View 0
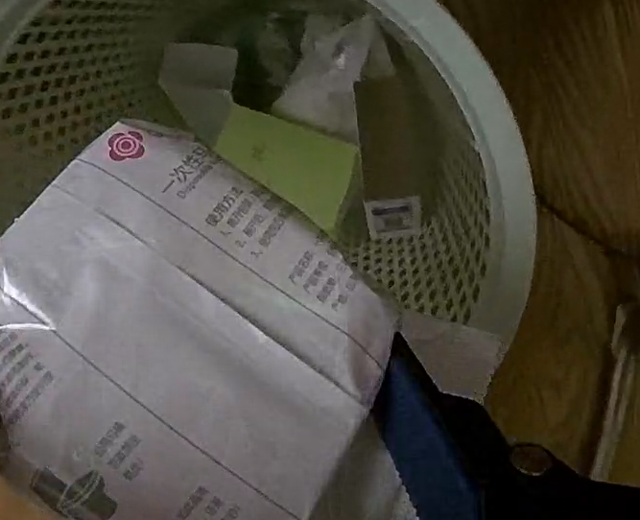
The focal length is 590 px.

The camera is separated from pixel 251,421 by 9.7 cm.
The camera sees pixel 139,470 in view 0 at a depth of 9.0 cm.
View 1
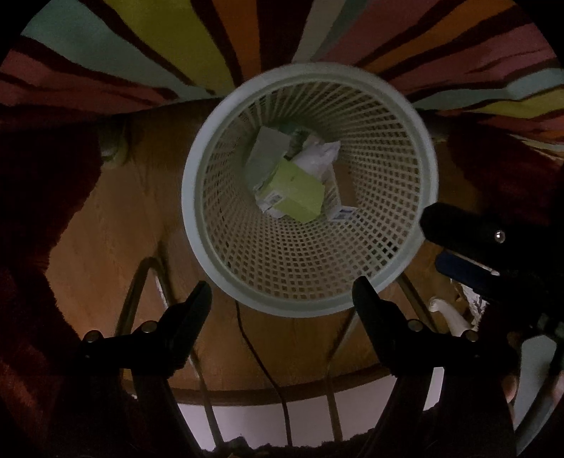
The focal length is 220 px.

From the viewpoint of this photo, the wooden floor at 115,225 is 37.3 cm away.
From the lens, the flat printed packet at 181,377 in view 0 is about 9.6 cm away.
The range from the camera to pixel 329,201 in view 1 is 31.4 cm.
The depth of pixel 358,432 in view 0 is 10.2 cm.
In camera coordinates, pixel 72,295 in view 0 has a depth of 9.8 cm.
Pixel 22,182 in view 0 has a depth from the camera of 26.1 cm.
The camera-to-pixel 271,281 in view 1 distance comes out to 24.0 cm.
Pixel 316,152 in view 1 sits 32.2 cm from the camera.
